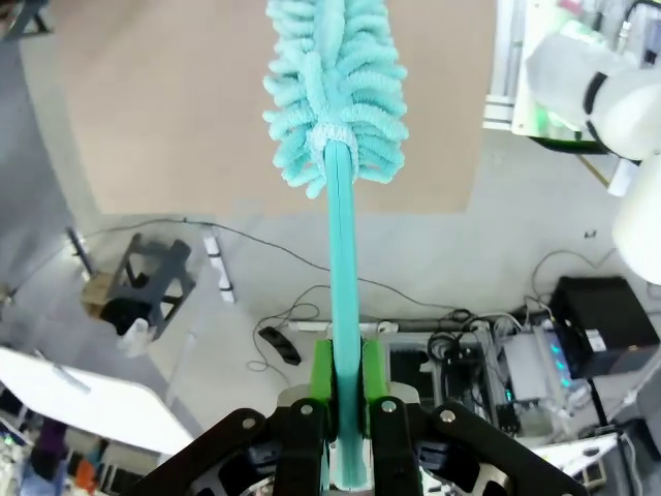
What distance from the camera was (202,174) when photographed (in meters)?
0.508

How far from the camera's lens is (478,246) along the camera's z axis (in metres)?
1.618

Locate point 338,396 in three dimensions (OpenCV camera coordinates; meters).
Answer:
(0.001, 0.050, 0.126)

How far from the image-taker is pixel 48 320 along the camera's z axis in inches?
95.19

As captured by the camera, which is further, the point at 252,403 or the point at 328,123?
the point at 252,403

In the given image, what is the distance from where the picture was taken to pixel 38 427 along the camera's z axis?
2.836 m

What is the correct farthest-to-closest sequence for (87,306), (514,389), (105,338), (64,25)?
(105,338), (87,306), (514,389), (64,25)

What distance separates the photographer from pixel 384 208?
20.75 inches

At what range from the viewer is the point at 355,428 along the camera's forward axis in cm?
12.5

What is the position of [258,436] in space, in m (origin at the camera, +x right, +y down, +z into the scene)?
(-0.022, 0.050, 0.094)

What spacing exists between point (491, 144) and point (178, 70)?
120.4 centimetres

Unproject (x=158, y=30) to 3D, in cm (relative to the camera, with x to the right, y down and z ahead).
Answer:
(-22.5, -28.2, 37.6)

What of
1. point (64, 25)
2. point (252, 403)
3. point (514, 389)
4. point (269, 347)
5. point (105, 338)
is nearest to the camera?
point (64, 25)

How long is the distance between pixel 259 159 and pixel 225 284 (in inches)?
59.51

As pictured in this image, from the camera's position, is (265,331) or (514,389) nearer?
(514,389)

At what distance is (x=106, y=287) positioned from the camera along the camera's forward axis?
1.884m

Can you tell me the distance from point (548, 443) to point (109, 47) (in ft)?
6.678

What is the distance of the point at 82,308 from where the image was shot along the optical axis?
7.362ft

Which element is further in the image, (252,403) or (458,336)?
(252,403)

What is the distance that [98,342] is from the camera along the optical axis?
8.244 feet

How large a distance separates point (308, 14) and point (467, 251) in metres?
1.618

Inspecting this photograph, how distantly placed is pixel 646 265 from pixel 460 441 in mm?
303

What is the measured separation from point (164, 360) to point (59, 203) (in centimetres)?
138.9
